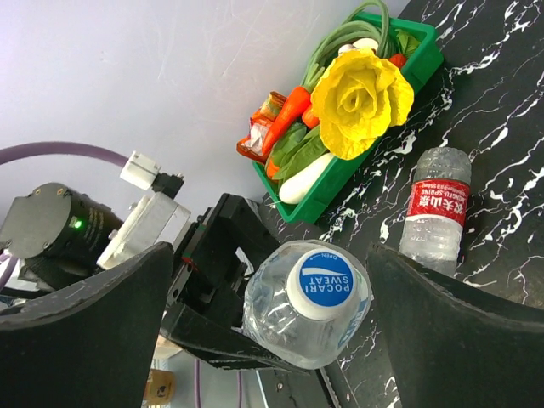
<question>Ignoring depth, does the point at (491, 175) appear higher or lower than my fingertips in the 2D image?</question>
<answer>higher</answer>
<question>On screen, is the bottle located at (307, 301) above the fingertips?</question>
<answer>no</answer>
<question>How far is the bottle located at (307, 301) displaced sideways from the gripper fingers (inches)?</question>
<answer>right by 0.6 in</answer>
